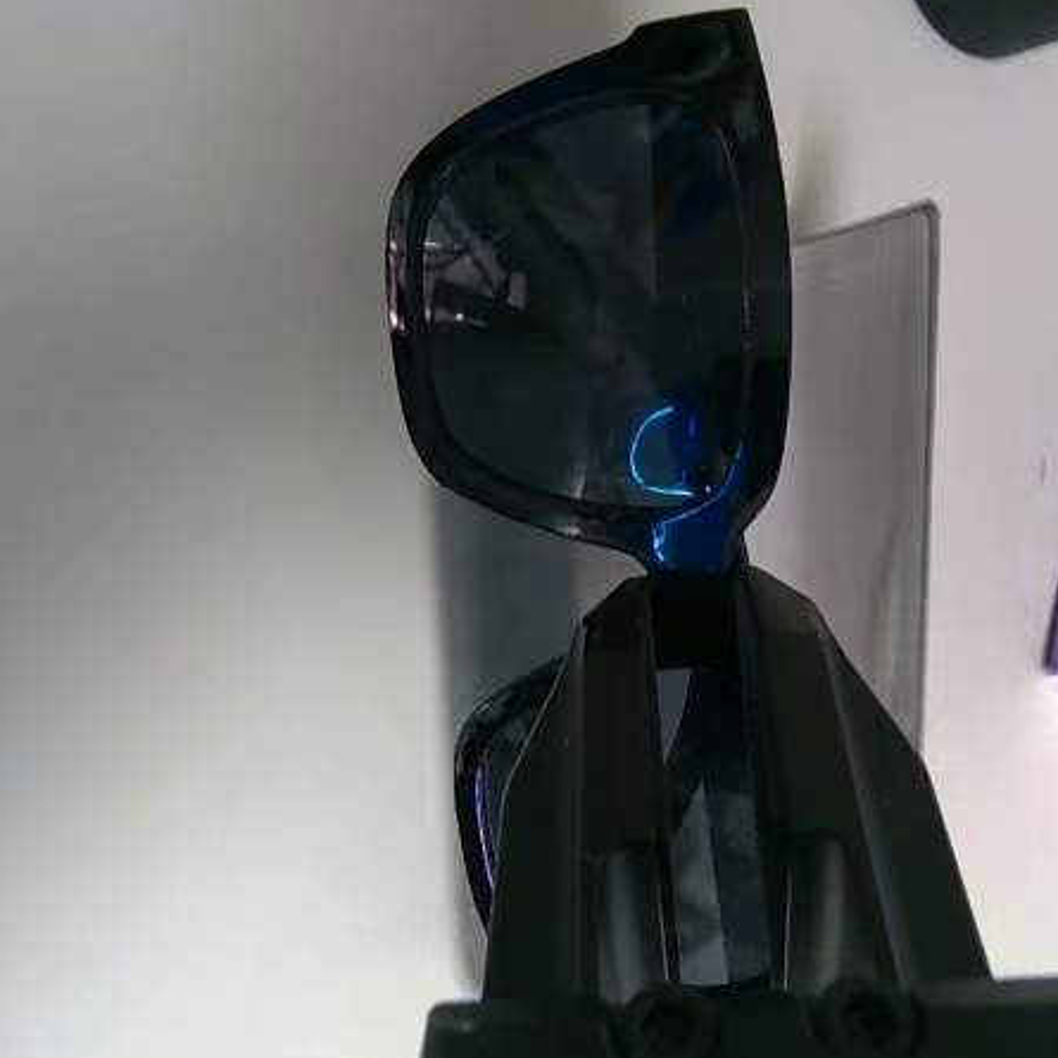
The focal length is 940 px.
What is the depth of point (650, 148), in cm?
11.5
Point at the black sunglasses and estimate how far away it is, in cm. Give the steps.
Location: (583, 291)
Endpoints: (578, 60), (600, 544)
Span in pixels = sqrt((600 - 578)**2 + (544 - 60)**2) = 484 px
True span ~ 6.1 cm
Distance from the camera = focal length * true span / span in pixels = 940 * 6.1 / 484 = 11.8 cm
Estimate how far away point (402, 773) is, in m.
0.195
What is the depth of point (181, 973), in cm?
17.9
